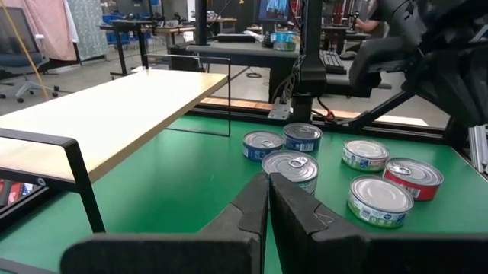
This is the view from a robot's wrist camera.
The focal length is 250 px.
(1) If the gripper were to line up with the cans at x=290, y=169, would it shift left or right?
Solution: From what I can see, right.
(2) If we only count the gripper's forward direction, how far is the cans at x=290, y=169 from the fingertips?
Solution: 231 millimeters or so.
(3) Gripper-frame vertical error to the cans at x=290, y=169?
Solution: Move 110 millimeters down.
